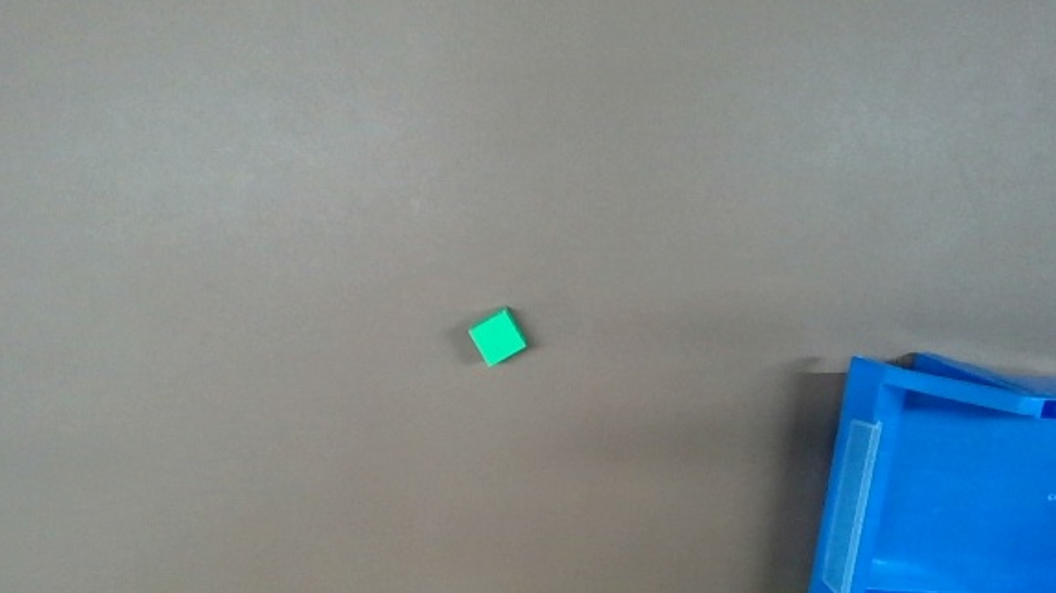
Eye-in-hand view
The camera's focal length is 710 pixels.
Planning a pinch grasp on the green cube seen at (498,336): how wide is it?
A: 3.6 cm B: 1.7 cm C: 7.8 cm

A

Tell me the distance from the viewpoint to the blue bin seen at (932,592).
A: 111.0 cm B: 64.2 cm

B

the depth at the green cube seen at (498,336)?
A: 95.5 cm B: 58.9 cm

B

